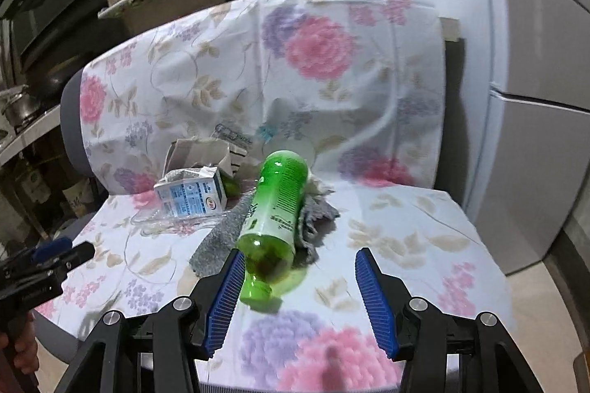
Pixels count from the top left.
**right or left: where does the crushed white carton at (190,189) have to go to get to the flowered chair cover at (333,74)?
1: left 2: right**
2

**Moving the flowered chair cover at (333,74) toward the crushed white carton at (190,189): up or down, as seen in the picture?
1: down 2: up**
1

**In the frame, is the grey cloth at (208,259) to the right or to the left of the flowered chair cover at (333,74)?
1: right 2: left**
2

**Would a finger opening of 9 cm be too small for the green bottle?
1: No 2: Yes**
1

